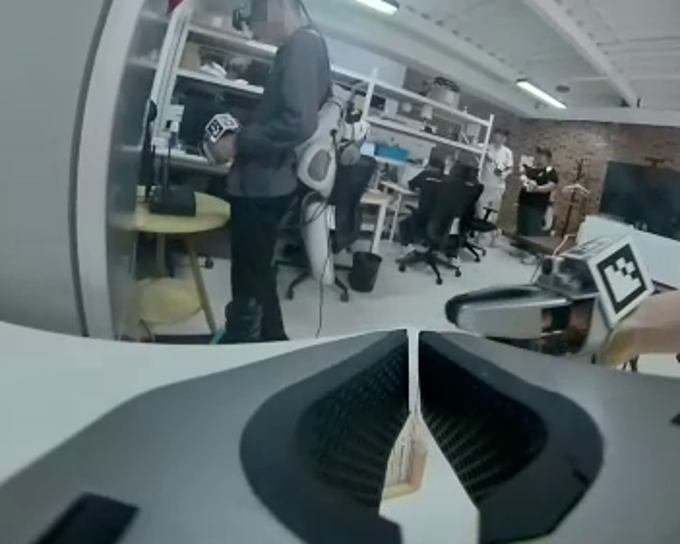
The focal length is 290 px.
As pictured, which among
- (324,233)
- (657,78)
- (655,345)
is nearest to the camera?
(655,345)

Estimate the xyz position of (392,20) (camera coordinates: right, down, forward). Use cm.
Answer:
(47.0, -291.6, 256.0)

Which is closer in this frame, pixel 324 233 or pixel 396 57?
pixel 324 233

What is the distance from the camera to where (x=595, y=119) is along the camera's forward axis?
293.3 centimetres

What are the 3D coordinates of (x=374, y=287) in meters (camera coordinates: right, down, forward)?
(0.280, 0.131, 2.456)

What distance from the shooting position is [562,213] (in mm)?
3720

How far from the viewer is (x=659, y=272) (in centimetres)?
103.0

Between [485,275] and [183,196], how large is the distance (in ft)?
9.632

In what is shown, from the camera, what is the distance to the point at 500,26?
216.3 centimetres

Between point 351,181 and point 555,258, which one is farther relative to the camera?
point 351,181

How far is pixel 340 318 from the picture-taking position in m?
2.003

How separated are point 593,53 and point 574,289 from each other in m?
3.650

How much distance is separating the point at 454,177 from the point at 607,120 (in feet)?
10.783

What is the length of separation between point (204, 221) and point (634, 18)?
3.594 metres

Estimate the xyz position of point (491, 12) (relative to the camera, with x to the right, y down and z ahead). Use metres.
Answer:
(1.484, -2.678, 1.963)

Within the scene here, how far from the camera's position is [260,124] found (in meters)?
0.902

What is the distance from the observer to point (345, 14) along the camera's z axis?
2.632 meters

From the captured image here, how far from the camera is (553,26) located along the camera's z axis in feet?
5.037

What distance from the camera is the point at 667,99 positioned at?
1.983 metres

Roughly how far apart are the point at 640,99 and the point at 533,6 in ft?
9.977

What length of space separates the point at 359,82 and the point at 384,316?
2519mm

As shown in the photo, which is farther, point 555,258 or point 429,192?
point 429,192

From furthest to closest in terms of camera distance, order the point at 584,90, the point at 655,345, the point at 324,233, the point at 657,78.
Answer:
the point at 584,90, the point at 657,78, the point at 324,233, the point at 655,345
